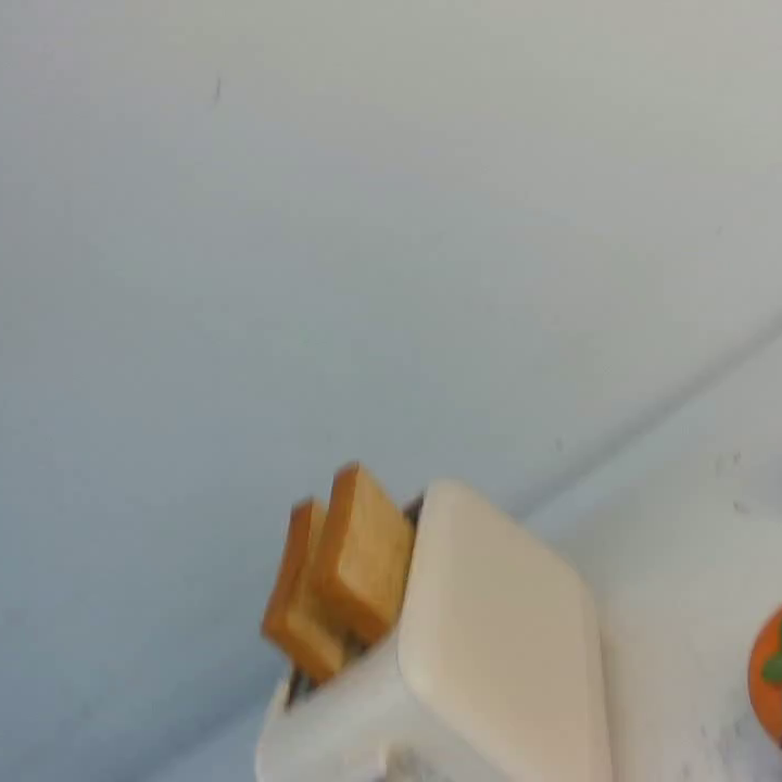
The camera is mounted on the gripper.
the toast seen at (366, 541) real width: 54 mm.
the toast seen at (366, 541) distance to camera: 543 mm.
